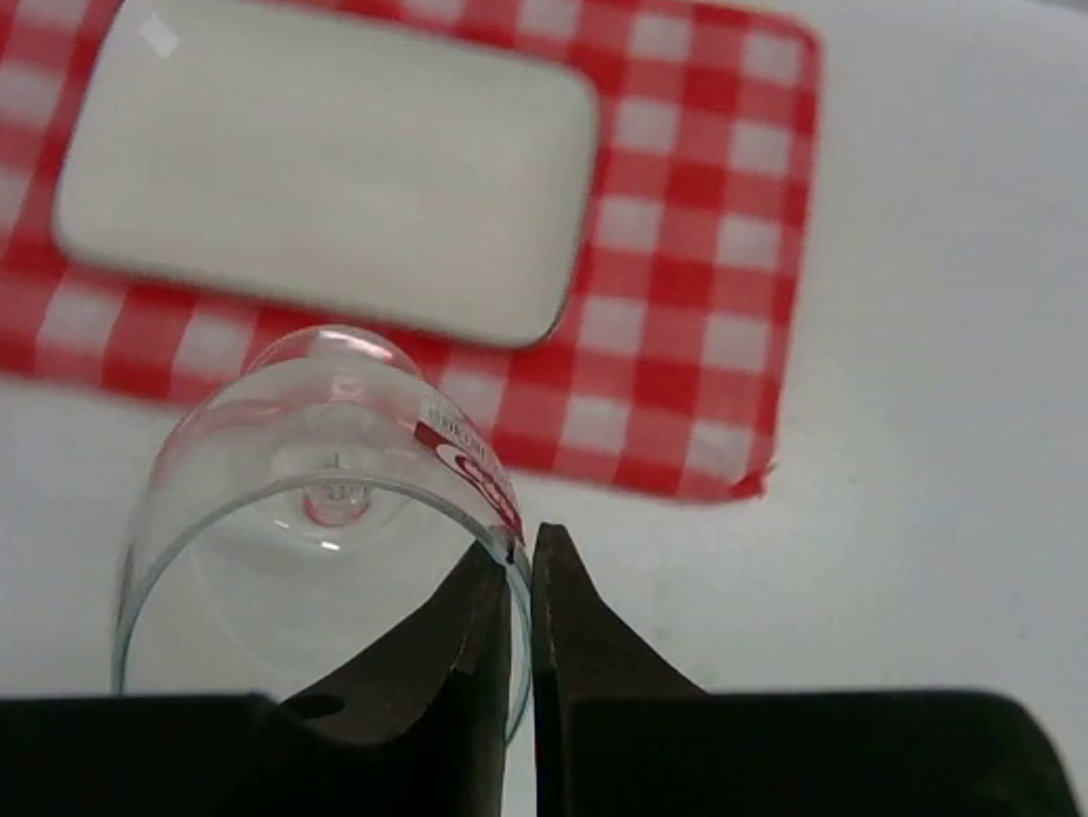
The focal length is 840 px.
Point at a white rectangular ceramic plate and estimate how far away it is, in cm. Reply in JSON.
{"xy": [272, 148], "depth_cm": 42.5}
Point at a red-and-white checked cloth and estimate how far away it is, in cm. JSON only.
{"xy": [651, 390], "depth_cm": 42.6}
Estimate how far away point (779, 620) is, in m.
0.437
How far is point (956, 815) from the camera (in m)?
0.030
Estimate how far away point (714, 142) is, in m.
0.455
